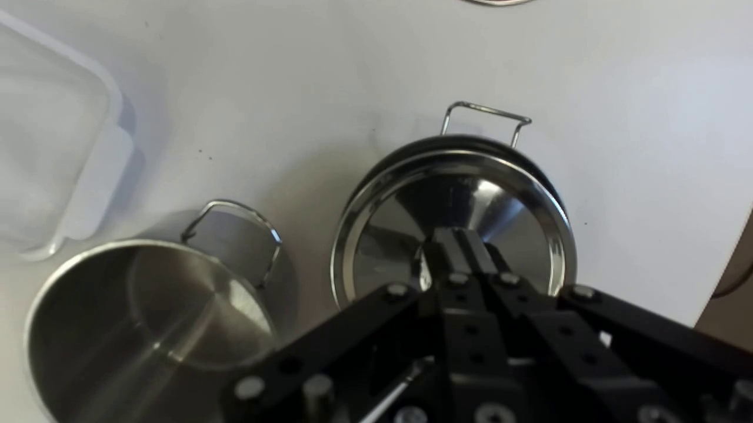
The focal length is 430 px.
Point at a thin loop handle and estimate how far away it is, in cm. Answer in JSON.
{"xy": [524, 121], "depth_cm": 21.0}
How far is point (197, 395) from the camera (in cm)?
21.6
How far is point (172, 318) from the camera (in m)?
0.226
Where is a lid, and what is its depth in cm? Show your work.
Pixel: (456, 181)
Endpoints: (346, 207), (556, 194)
Size in pixels = sqrt((556 - 346)^2 + (207 - 194)^2) = 210 px
Physical size ≈ 8.8 cm
Distance from the camera = focal length * physical size / size in pixels = 430 * 8.8 / 210 = 18.0 cm
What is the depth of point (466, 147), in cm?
17.8
